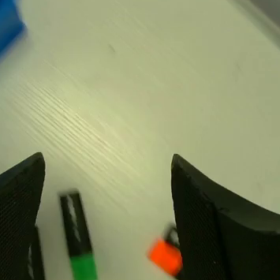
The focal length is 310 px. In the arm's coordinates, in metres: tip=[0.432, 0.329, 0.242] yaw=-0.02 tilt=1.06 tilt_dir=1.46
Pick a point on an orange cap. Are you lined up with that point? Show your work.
Orange cap: pixel (166, 256)
Going straight down, the gripper lands at: (84, 170)
Gap right in the picture ≈ 0.096 m
Gap up in the picture ≈ -0.098 m
Picture right, in the arm's axes = (cos(yaw), sin(yaw)) = (cos(-0.02), sin(-0.02)) = (1.000, -0.020)
Picture up, in the arm's axes = (-sin(yaw), cos(yaw)) = (0.020, 1.000)
Move = gap right × picture right + gap up × picture up = 0.096 × (1.000, -0.020) + (-0.098) × (0.020, 1.000) = (0.094, -0.100) m
New position = tip + move = (0.432, 0.329) + (0.094, -0.100) = (0.526, 0.229) m
Distance to move = √(0.094² + (-0.100)²) = 0.137 m
Lined up (within 0.02 m)? 0.137 ≥ 0.02, so no
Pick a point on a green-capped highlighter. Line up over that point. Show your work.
Green-capped highlighter: pixel (77, 236)
Going straight down, the gripper lands at: (84, 170)
Gap right in the picture ≈ -0.007 m
Gap up in the picture ≈ -0.074 m
Picture right, in the arm's axes = (cos(yaw), sin(yaw)) = (cos(-0.02), sin(-0.02)) = (1.000, -0.020)
Picture up, in the arm's axes = (-sin(yaw), cos(yaw)) = (0.020, 1.000)
Move = gap right × picture right + gap up × picture up = -0.007 × (1.000, -0.020) + (-0.074) × (0.020, 1.000) = (-0.008, -0.074) m
New position = tip + move = (0.432, 0.329) + (-0.008, -0.074) = (0.424, 0.255) m
Distance to move = √((-0.008)² + (-0.074)²) = 0.074 m
Lined up already (within 0.02 m)? 0.074 ≥ 0.02, so no
